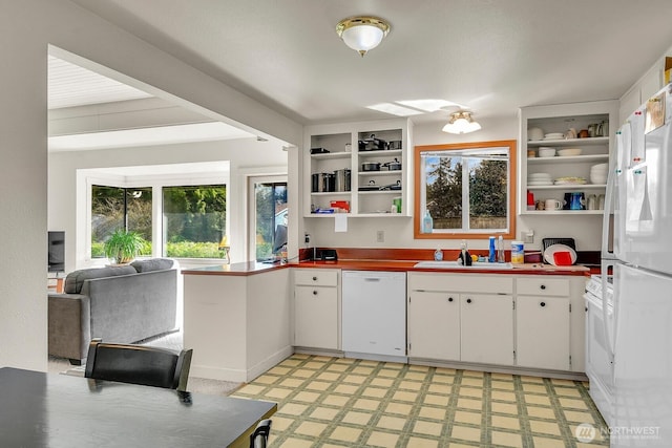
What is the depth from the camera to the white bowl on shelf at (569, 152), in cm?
414.5
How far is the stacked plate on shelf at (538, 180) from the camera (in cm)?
418.8
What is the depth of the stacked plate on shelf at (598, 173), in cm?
404.3
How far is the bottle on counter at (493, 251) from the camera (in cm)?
437.1
